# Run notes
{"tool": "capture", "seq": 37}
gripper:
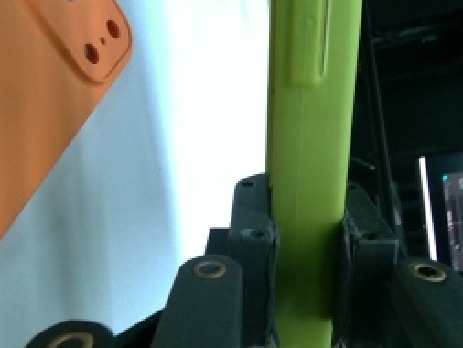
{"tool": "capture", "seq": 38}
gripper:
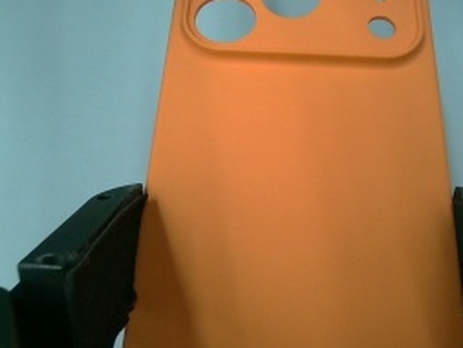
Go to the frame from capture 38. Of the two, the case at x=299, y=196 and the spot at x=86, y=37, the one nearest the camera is the case at x=299, y=196.
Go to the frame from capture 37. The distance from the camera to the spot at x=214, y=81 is 28.9 cm.
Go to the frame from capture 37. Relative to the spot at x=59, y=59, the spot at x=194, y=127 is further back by 11.3 cm.
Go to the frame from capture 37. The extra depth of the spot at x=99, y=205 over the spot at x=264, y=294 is 9.0 cm.
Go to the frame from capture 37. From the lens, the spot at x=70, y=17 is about 14.4 cm away.
